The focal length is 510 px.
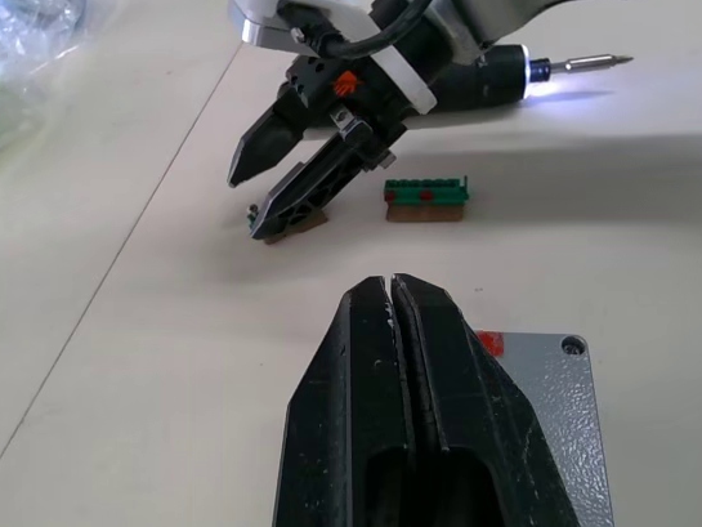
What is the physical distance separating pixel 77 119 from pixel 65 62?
137mm

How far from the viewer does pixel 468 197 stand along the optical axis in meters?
0.297

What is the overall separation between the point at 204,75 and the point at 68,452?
349 millimetres

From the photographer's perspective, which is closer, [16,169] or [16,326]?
[16,326]

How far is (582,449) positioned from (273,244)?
0.207 metres

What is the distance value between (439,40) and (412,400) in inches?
9.32

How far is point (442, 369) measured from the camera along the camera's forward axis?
67mm

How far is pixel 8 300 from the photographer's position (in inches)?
12.84

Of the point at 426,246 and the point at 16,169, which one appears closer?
the point at 426,246

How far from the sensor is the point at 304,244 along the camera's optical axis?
1.008 ft

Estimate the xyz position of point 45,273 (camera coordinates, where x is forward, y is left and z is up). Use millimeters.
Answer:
(336, 207, -7)

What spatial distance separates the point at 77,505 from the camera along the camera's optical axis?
23.2 cm

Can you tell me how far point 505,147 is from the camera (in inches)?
13.10

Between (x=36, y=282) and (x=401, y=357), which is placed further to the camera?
(x=36, y=282)

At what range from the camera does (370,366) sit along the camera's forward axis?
0.222ft

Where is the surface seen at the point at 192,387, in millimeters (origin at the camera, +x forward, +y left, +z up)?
(261, 82, -64)

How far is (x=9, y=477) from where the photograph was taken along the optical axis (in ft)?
0.811
